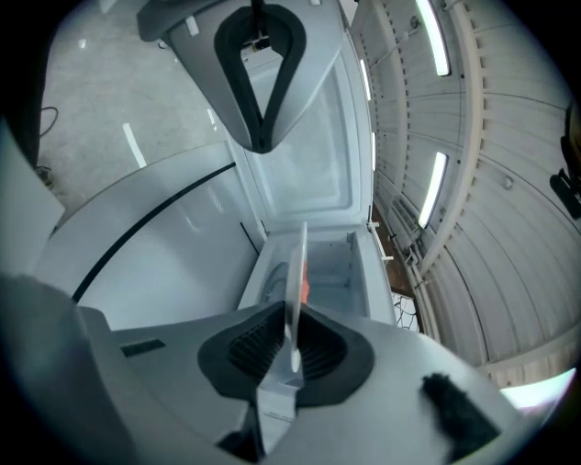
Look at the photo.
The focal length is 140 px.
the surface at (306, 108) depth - 2.7 inches
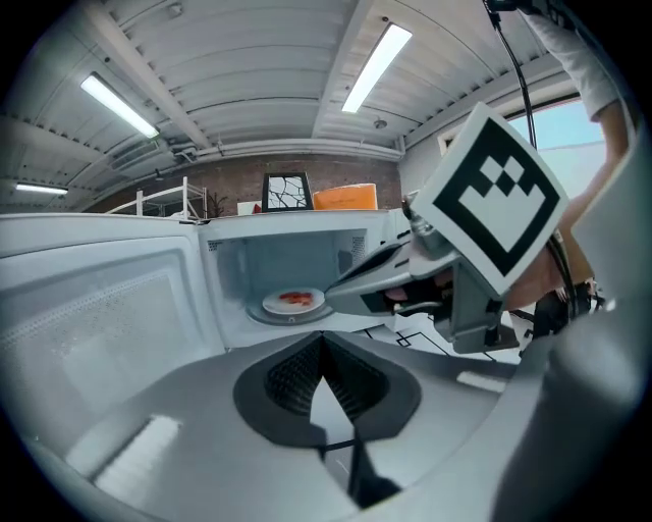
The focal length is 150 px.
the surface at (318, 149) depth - 88.4 inches
